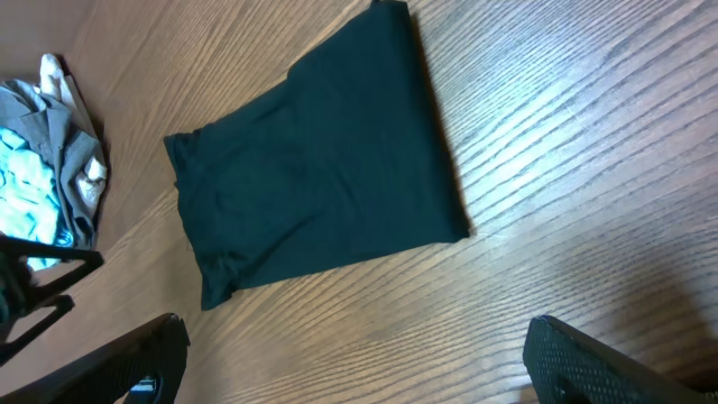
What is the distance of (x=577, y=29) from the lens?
0.239 meters

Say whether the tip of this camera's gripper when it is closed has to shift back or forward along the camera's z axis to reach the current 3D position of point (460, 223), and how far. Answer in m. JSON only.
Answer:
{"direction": "forward", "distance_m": 0.185}

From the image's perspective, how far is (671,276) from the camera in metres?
0.220

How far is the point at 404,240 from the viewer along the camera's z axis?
0.987 ft

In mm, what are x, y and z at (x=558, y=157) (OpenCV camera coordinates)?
(140, -29, 250)

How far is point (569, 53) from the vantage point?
24.3 centimetres

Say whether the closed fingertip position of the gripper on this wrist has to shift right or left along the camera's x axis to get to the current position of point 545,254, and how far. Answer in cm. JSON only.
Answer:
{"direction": "right", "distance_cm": 13.5}

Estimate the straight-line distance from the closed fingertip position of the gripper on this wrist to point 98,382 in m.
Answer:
0.055

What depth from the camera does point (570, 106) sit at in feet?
0.800

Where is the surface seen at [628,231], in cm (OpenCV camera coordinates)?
(17.5, 2.0, 23.0)

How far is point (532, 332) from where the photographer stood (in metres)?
0.093

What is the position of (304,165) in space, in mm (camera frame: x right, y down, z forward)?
(-49, -34, 351)

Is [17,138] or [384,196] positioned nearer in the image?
[384,196]

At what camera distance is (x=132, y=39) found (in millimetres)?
537

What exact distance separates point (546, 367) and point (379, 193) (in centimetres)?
22.8

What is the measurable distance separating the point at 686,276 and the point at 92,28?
82.1 cm

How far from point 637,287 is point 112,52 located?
2.369 ft

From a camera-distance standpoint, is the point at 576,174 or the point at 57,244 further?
the point at 57,244

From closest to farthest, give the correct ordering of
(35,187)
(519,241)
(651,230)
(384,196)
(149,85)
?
(651,230)
(519,241)
(384,196)
(149,85)
(35,187)

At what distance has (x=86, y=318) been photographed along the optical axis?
67.9 centimetres

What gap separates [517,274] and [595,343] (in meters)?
0.208

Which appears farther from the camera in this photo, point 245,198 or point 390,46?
point 245,198

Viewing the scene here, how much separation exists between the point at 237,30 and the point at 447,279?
0.354 m

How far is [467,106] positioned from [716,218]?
164 mm

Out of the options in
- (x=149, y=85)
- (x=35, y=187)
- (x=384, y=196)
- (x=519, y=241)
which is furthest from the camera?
(x=35, y=187)

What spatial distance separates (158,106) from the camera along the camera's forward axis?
50.9cm

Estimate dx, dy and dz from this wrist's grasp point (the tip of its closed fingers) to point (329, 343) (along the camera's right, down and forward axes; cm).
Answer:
(-2.6, 11.1, 27.3)
